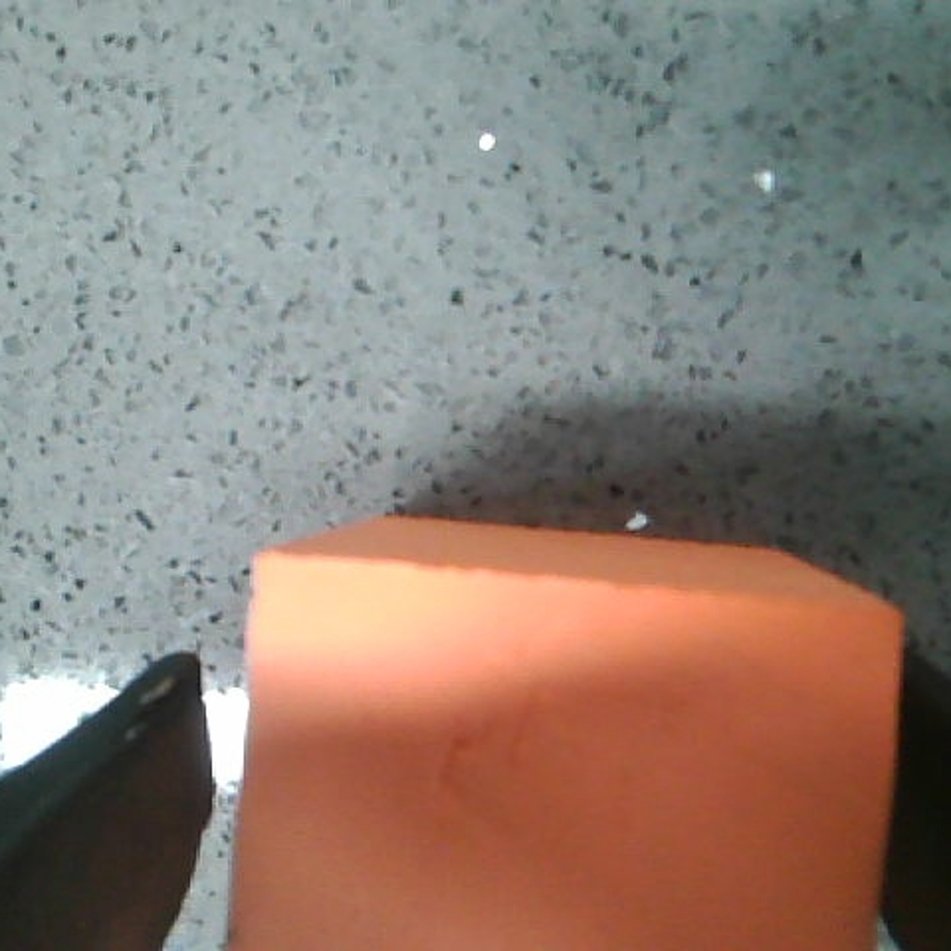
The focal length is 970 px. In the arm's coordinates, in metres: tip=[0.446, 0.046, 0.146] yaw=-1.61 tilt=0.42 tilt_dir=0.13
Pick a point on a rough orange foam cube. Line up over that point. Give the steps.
Rough orange foam cube: pixel (531, 738)
Where the gripper would land: (547, 720)
Gap right in the picture ≈ 0.000 m
Gap up in the picture ≈ 0.004 m
Picture right, in the arm's axes = (cos(yaw), sin(yaw)) = (cos(-1.61), sin(-1.61)) = (-0.039, -0.999)
Picture up, in the arm's axes = (-sin(yaw), cos(yaw)) = (0.999, -0.039)
Move = gap right × picture right + gap up × picture up = 0.000 × (-0.039, -0.999) + 0.004 × (0.999, -0.039) = (0.004, 0.000) m
Goal = tip + move = (0.446, 0.046) + (0.004, 0.000) = (0.450, 0.046) m
Length of the move = √(0.004² + 0.000²) = 0.004 m
Lined up to begin with (within 0.02 m)? 0.004 < 0.02, so yes
